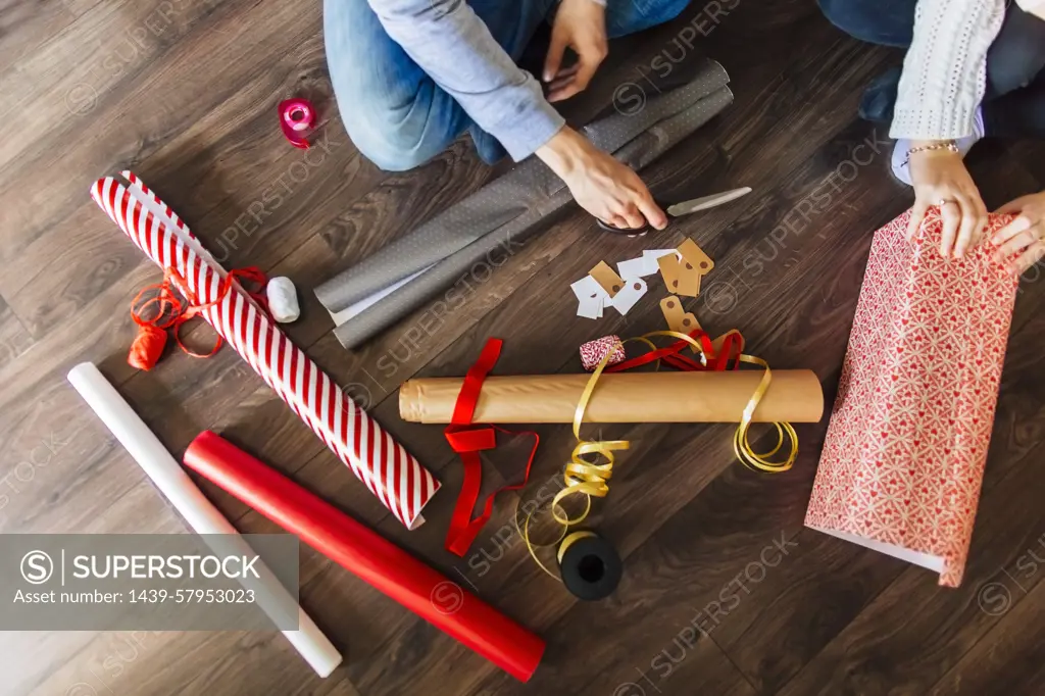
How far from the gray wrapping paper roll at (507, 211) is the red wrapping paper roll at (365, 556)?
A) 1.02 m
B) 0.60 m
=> B)
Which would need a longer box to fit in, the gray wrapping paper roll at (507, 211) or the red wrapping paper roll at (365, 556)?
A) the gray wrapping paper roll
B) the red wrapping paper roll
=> A)
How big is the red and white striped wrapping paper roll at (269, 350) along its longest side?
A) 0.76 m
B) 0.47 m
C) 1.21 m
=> A)
